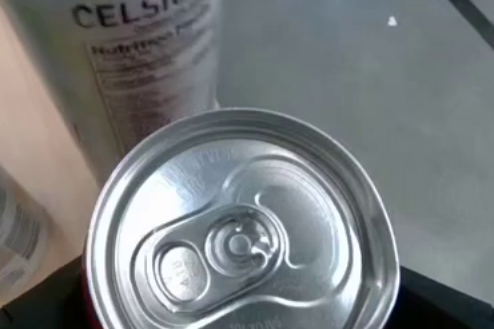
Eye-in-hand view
Measured at the fingertips, my distance to the upright red soda can at pixel x=239, y=270 is 29mm.
